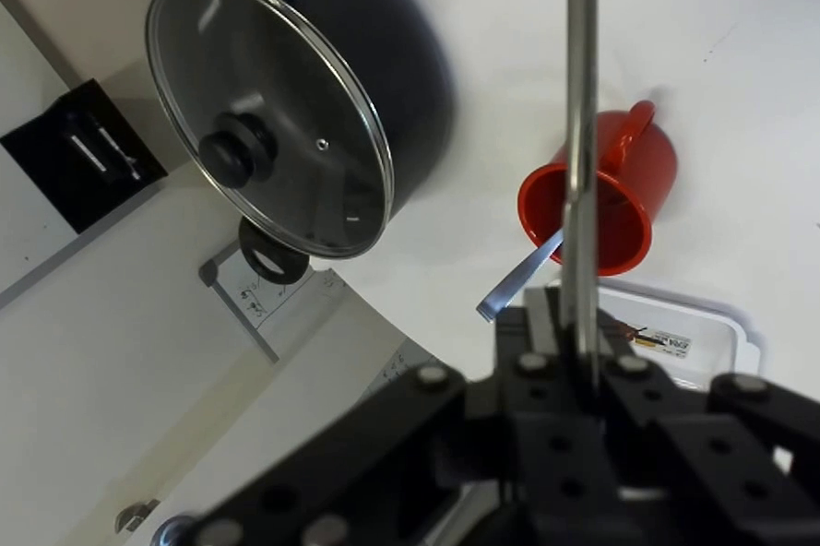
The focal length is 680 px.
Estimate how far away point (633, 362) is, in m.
0.134
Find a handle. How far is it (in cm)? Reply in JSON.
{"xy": [275, 260], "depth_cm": 64.6}
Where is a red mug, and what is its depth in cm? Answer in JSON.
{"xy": [635, 152], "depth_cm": 42.6}
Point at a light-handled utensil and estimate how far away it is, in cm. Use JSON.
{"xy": [537, 258], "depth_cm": 46.9}
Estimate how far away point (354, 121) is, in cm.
43.9
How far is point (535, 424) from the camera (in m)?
0.103
